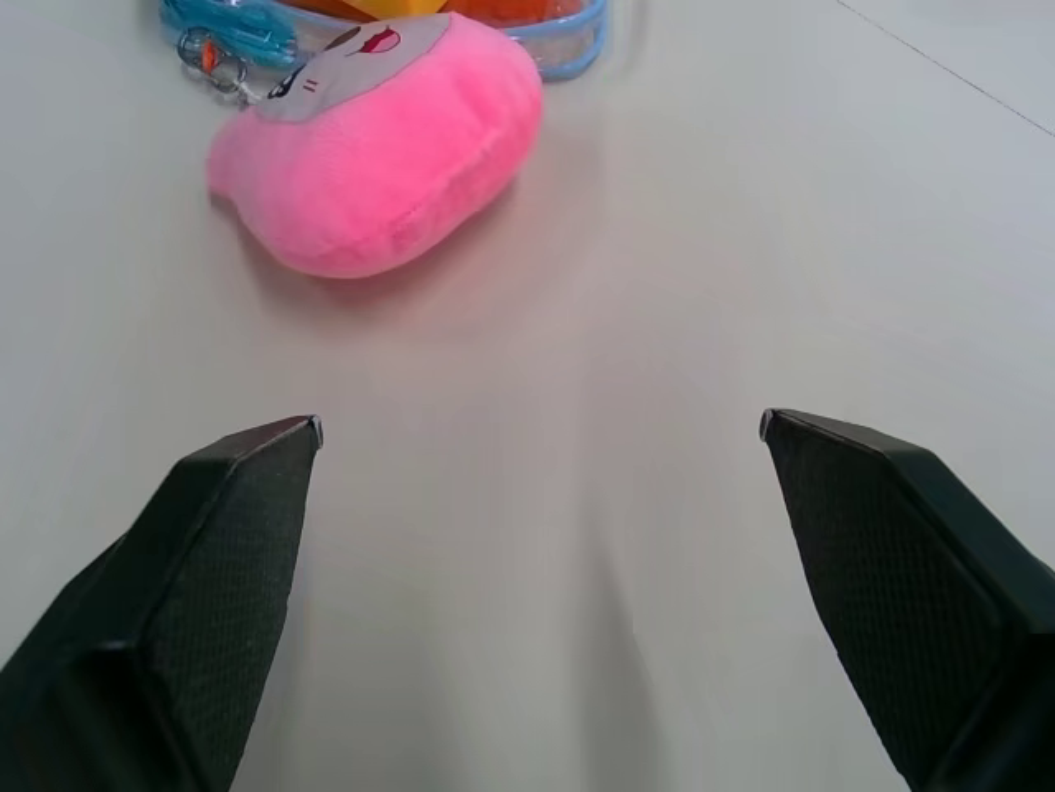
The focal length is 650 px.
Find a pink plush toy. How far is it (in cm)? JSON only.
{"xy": [389, 155], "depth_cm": 16.9}
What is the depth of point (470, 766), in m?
0.134
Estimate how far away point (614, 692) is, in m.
0.146
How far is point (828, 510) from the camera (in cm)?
8.3
